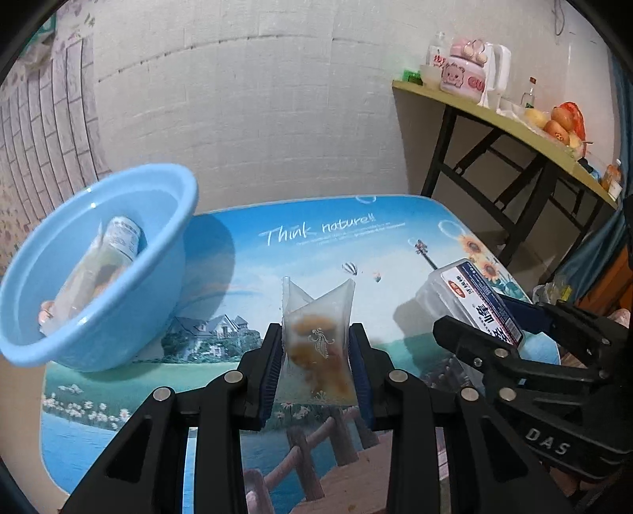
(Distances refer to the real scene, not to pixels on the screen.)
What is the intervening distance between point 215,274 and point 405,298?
0.193 metres

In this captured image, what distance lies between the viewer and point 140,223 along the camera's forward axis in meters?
0.244

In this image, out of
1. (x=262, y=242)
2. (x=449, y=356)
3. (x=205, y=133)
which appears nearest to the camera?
(x=449, y=356)

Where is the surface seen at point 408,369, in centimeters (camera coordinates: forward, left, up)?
(17.3, -7.3, -8.0)

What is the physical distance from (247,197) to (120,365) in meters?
0.689

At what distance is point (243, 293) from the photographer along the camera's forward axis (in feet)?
0.723

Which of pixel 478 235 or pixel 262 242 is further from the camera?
pixel 478 235

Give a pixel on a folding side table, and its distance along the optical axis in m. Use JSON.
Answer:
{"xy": [495, 118], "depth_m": 0.289}

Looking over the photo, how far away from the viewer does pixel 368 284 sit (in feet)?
0.776

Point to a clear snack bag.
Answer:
(317, 336)

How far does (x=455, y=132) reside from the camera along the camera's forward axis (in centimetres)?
61.6

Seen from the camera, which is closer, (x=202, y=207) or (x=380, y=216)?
(x=380, y=216)

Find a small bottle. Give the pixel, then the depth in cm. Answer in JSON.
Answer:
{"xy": [123, 235], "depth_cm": 20.4}

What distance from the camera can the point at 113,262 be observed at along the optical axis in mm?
165

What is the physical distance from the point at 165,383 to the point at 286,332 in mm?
117

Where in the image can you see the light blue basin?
(91, 272)

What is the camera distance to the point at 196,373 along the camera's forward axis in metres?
0.160

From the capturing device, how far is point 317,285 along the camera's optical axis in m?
0.232

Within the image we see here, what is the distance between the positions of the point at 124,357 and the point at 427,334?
25.9cm

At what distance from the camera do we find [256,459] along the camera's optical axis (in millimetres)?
120

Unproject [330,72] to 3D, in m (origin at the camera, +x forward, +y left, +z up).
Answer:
(0.515, -0.041, 0.546)
